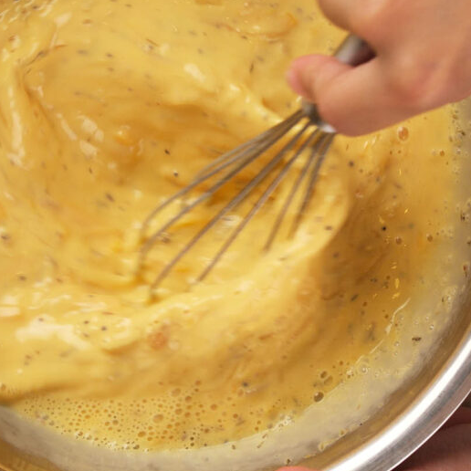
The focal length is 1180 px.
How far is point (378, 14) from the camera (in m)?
0.326
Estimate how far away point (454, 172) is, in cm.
45.5
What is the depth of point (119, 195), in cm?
46.7
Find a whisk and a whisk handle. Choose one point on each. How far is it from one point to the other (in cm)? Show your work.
Whisk: at (273, 171), depth ≈ 46.4 cm
Whisk handle: at (349, 57), depth ≈ 34.1 cm
Gap in the image plane ≈ 3.6 cm
Depth gap = 46.4 − 34.1 = 12.3 cm
Distance = √(gap in the image plane² + depth gap²) = √(3.6² + 12.3²) = 12.8 cm
